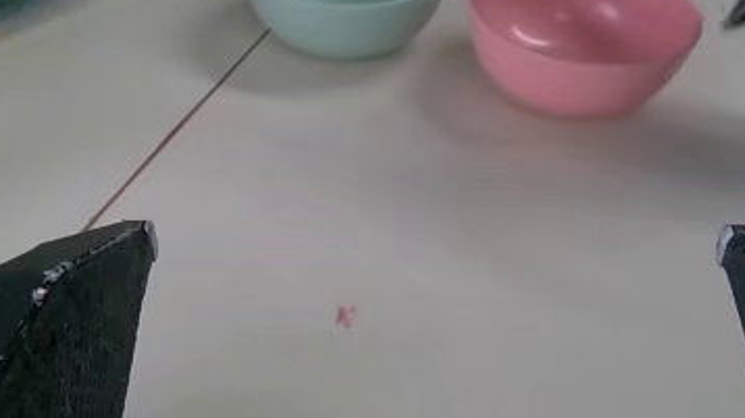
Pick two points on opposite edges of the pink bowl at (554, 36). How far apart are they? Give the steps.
Physical span ≈ 12.0 cm
Endpoints: (473, 36), (698, 36)
Span in pixels = 698 - 473 = 225 px
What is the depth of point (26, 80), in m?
0.449
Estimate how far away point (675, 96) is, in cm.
46.1
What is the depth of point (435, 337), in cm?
31.8
